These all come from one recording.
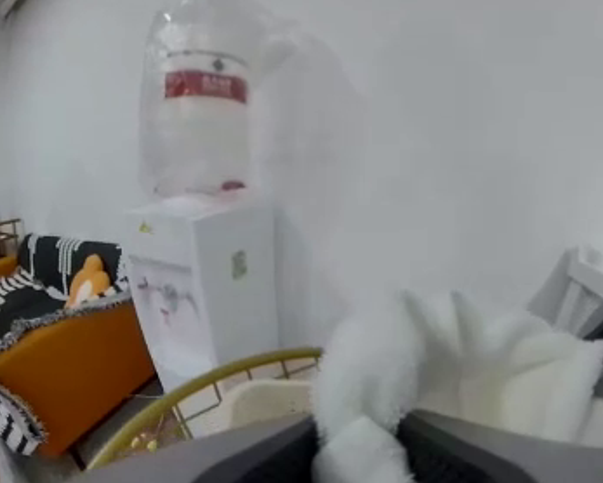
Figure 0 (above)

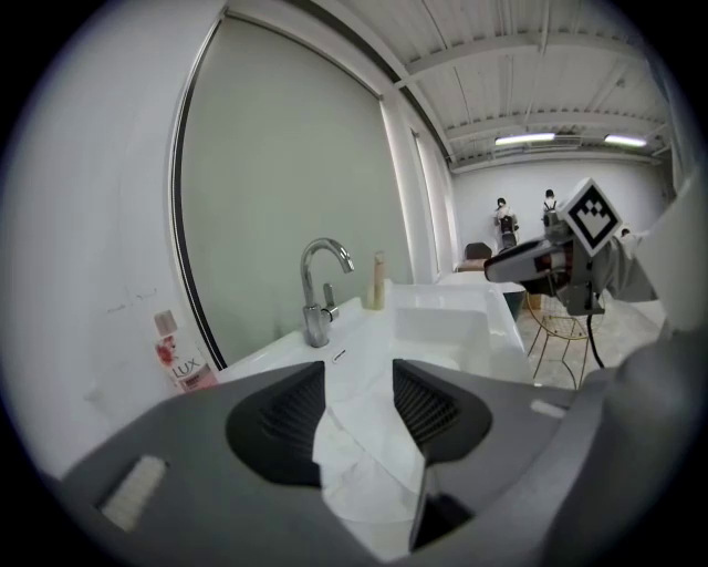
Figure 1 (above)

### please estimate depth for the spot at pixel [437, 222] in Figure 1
217.2 cm

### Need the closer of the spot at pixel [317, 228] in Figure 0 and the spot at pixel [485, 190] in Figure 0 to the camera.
The spot at pixel [485, 190] in Figure 0

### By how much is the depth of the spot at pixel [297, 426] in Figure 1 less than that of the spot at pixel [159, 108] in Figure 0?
45.0 cm

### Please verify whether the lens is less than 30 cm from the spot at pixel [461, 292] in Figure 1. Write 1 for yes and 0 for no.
0

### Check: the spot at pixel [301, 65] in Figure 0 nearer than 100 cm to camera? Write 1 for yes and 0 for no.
1

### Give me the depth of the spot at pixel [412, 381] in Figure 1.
7.4 cm

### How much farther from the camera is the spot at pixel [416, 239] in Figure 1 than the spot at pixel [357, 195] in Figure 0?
80.6 cm

